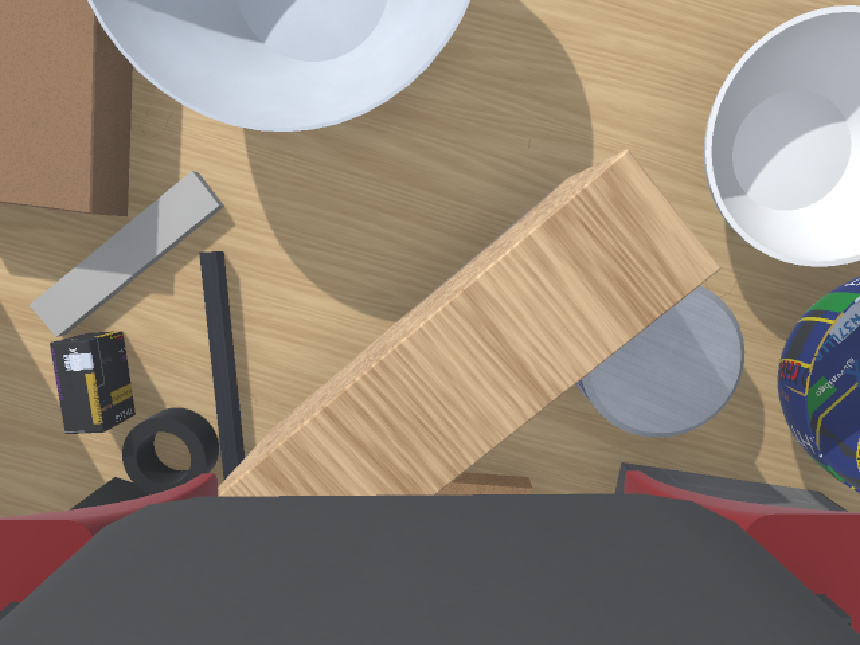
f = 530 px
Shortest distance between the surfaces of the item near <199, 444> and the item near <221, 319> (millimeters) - 6 millimeters
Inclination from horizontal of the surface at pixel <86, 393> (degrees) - 0 degrees
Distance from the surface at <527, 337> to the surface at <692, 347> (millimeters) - 123 millimeters
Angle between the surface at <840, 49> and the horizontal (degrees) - 48 degrees
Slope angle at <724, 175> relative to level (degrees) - 42 degrees
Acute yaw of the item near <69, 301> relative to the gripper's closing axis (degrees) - 37 degrees
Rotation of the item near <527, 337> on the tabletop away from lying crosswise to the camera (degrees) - 41 degrees
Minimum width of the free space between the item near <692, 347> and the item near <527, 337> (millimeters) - 5 millimeters
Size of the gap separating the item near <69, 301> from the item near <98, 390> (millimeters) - 7 millimeters
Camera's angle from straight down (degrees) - 9 degrees
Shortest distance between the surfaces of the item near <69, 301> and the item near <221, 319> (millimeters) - 14 millimeters
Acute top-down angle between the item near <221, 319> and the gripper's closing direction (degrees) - 87 degrees
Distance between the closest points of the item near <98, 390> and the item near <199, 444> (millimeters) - 8 millimeters
